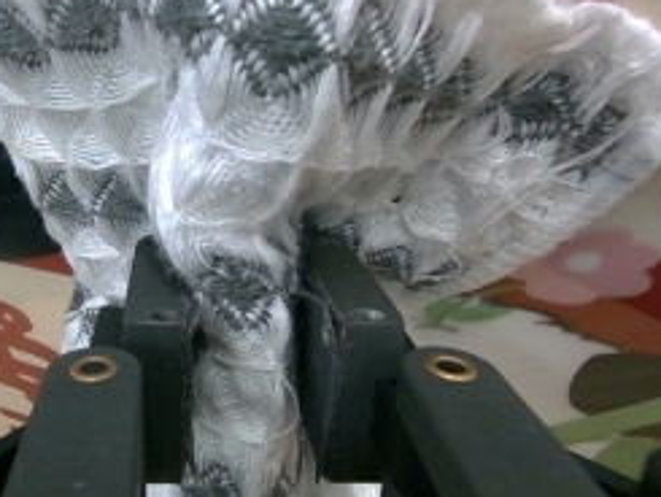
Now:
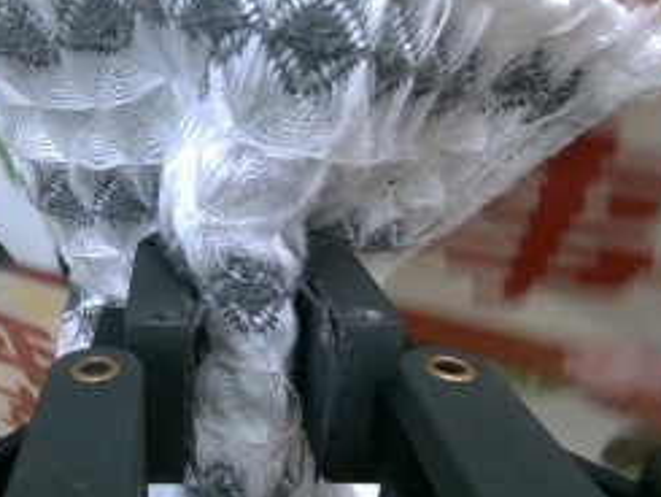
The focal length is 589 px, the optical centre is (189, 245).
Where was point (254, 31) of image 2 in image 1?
moved
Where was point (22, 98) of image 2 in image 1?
moved
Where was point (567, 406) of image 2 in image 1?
[525, 338]
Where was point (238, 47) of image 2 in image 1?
moved
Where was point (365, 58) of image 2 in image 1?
moved
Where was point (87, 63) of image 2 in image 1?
moved
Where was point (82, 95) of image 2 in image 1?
moved
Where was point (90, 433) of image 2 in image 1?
on the gripper
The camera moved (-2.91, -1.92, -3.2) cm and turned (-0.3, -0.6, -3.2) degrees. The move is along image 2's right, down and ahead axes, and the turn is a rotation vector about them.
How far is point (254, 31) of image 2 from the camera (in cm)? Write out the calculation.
Same point in image 1: it moved, so can't triangulate
Estimated depth: about 6.3 cm
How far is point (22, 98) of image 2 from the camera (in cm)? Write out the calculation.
Same point in image 1: it moved, so can't triangulate
Estimated depth: about 8.0 cm
